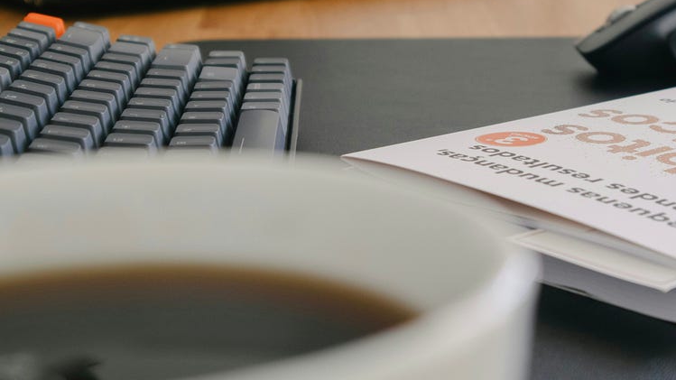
1. what is distance of the gray keycap near [68, 134] to the camera
In inches, please. Tell me briefly.
Roughly 22.6 inches.
2. What's your best estimate of how long the gray keycap near [68, 134] is? In inches, please. Tell me briefly.
Around 0.8 inches long.
